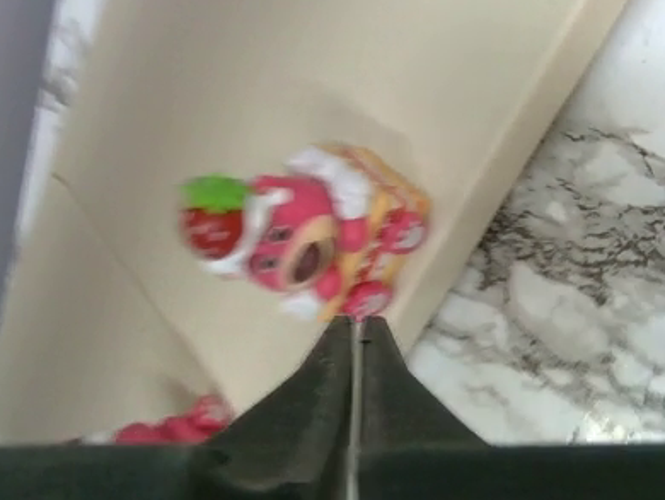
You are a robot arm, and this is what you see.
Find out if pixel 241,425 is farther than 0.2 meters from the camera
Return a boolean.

False

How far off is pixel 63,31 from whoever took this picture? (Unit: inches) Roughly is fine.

About 17 inches.

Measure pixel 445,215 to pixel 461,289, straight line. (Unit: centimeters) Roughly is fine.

About 4 centimeters.

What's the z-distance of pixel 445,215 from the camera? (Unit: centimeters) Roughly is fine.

About 21 centimeters.

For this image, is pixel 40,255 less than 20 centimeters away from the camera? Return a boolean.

False

